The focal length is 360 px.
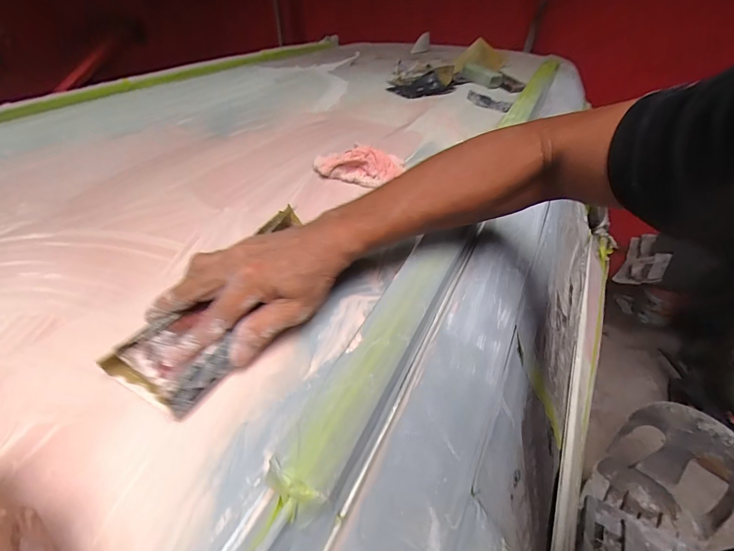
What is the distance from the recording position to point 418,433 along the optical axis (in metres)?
0.269

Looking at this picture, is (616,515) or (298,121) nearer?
(298,121)

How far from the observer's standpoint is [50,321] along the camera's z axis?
1.058 ft

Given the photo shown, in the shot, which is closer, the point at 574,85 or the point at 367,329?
the point at 367,329

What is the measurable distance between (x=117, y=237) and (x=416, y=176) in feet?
1.124

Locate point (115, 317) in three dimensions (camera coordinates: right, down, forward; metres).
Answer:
(-0.229, 0.038, 0.328)

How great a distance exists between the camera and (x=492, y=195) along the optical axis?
324 millimetres

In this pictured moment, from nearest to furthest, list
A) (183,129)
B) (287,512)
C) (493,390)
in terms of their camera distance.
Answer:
(287,512)
(493,390)
(183,129)

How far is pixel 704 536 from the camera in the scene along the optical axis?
1299 mm

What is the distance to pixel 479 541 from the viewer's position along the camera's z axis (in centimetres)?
25.3

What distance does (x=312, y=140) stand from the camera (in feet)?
2.107

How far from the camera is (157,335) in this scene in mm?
290

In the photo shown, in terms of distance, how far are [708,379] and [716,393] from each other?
79 millimetres

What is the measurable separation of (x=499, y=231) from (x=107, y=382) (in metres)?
0.438

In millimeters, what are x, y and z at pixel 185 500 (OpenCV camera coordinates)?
(-117, 145, 234)

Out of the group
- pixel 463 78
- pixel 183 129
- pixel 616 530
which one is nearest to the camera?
pixel 183 129

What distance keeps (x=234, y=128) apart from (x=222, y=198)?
0.833ft

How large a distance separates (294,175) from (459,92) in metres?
0.555

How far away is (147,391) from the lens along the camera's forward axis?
0.907 feet

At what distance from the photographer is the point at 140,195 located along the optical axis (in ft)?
1.603

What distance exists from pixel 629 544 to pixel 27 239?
1578mm

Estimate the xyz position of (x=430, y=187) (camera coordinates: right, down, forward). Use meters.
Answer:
(0.056, -0.079, 0.320)

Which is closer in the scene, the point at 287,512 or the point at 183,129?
the point at 287,512
